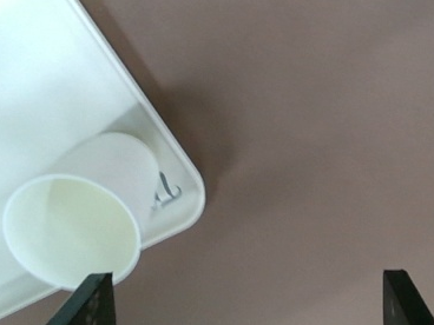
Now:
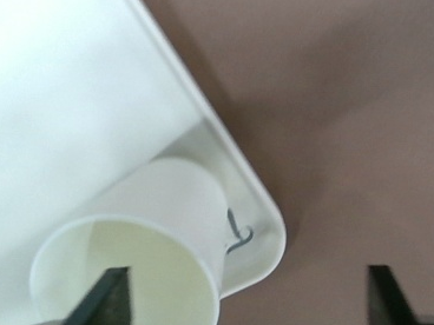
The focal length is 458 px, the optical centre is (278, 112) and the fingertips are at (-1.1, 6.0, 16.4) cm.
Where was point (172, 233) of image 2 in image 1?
[113, 193]
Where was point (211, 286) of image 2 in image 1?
[137, 235]
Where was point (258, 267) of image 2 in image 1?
[183, 219]
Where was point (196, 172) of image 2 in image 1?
[133, 144]
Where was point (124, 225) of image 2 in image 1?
[76, 184]
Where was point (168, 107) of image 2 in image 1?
[110, 93]
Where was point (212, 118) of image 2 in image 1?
[145, 102]
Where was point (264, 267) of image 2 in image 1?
[188, 219]
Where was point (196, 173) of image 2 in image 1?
[133, 145]
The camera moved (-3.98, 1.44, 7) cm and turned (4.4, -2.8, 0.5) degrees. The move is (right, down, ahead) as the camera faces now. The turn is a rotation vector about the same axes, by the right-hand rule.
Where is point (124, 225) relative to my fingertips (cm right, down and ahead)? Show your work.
Match in image 1: (76, 184)
Lens distortion: small
With the camera's turn undone = (76, 184) rotated by (-4.4, 2.8, -0.5) degrees = (100, 220)
Parallax in x = 100 − 124 = -24 px
Pixels from centre = 100 − 278 = -178 px
Depth = (focal length × move right − pixels from centre × move ahead) / parallax = (458 × (-3.98) − (-178) × 7) / (-24) = (-1822.84 − (-1246)) / (-24) = -576.84 / (-24) = 24.0 cm
Right of the camera = (x − centre x) × depth / focal length = (124 − 278) × 24.0 / 458 = -8.1 cm
Down from the camera = (y − centre y) × depth / focal length = (225 − 112) × 24.0 / 458 = 5.9 cm
Offset = (right, down, depth) − fingertips = (-8.1, 5.9, 24.0) − (-1.1, 6.0, 16.4) = (-7.0, -0.1, 7.6) cm
Between the fingers? no
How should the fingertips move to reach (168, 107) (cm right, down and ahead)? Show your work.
Match in image 1: (110, 93)
Lens distortion: small
With the camera's turn undone = (110, 93) rotated by (-4.4, 2.8, -0.5) degrees = (135, 130)
Parallax in x = 135 − 168 = -33 px
Pixels from centre = 135 − 278 = -143 px
Depth = (focal length × move right − pixels from centre × move ahead) / parallax = (458 × (-3.98) − (-143) × 7) / (-33) = (-1822.84 − (-1001)) / (-33) = -821.84 / (-33) = 24.9 cm
Right of the camera = (x − centre x) × depth / focal length = (168 − 278) × 24.9 / 458 = -6.0 cm
Down from the camera = (y − centre y) × depth / focal length = (107 − 112) × 24.9 / 458 = -0.3 cm
Offset = (right, down, depth) − fingertips = (-6.0, -0.3, 24.9) − (-1.1, 6.0, 16.4) = (-4.9, -6.3, 8.5) cm
Between the fingers? no
